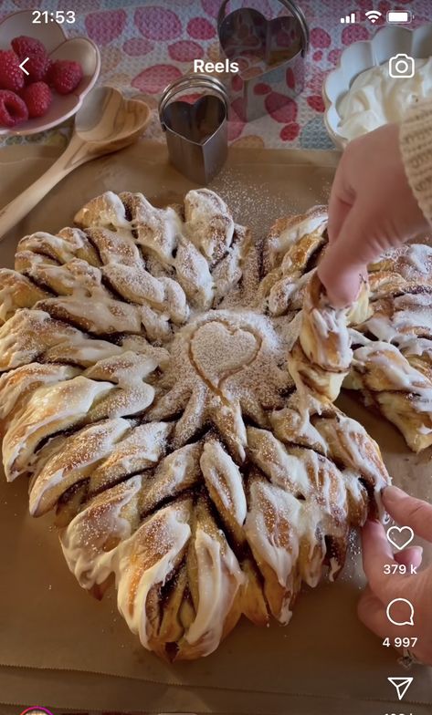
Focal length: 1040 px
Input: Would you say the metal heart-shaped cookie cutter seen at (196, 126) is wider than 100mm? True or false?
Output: False
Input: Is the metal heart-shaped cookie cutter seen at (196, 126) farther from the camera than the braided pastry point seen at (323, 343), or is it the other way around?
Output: The metal heart-shaped cookie cutter
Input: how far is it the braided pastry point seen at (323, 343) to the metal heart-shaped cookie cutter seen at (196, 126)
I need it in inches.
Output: Approx. 10.4in
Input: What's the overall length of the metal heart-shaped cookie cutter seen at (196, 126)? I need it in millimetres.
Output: Approx. 78mm
